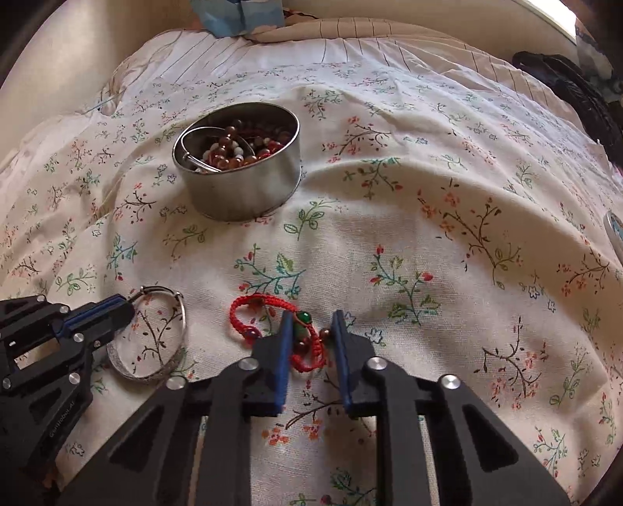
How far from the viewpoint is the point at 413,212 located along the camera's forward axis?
0.139 m

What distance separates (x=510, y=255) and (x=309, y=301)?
134 millimetres

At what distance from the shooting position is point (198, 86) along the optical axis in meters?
0.330

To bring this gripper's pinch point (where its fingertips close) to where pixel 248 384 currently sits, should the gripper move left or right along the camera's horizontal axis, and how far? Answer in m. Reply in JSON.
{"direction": "left", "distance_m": 0.023}

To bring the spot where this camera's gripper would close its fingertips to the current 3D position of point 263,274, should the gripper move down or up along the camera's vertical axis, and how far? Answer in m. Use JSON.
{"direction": "up", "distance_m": 0.029}

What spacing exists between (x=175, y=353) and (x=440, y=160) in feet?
0.693

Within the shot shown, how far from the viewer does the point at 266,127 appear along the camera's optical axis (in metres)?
0.181

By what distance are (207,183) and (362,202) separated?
0.337 ft

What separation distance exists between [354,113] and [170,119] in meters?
0.300

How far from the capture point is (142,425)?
0.045m

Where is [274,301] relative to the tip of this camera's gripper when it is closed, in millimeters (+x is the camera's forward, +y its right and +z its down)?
(-3, -22, -15)

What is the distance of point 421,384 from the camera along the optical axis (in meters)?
0.070

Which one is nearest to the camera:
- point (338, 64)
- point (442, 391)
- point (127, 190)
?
point (442, 391)

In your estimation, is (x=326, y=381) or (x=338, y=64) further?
(x=338, y=64)

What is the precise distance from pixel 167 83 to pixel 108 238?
1.722 ft

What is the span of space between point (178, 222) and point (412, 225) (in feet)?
0.548

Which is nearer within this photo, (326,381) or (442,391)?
(442,391)

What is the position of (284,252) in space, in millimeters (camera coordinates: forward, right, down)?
(145, -17, -5)

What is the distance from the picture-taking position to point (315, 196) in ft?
0.556

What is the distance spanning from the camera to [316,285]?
12.9 cm

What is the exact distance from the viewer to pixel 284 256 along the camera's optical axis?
0.143 m

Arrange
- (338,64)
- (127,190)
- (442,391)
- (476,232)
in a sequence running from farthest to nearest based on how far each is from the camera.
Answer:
1. (338,64)
2. (127,190)
3. (476,232)
4. (442,391)

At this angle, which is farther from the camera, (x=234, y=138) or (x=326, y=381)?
(x=234, y=138)

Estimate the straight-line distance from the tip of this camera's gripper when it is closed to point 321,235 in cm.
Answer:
5.6

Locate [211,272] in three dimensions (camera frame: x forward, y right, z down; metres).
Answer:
(0.143, -0.064, 0.007)

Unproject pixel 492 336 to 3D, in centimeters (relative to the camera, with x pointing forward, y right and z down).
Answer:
(9.9, 9.7, 4.1)

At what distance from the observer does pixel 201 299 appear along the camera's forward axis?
0.132 m
